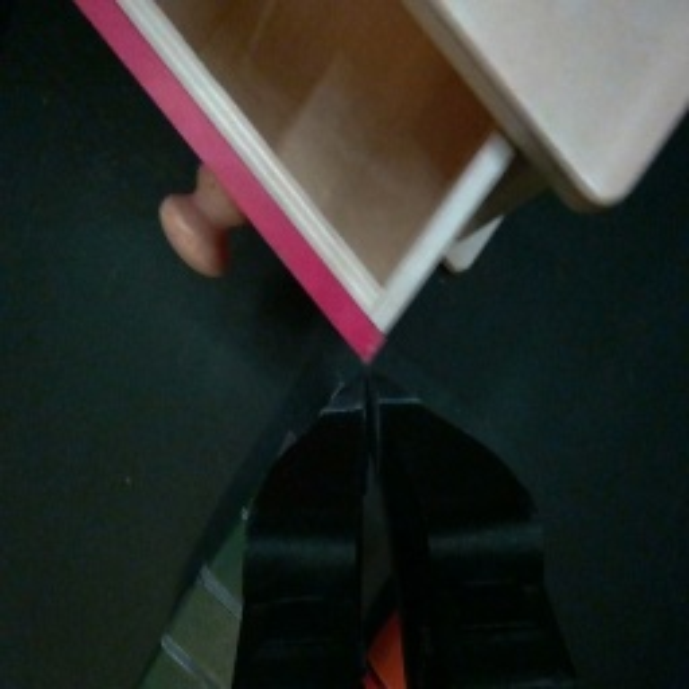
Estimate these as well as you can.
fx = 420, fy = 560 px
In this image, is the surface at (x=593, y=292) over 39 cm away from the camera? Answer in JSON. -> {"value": false}
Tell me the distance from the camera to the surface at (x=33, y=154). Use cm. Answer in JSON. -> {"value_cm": 17.9}
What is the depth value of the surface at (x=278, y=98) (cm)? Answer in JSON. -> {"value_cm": 17.8}
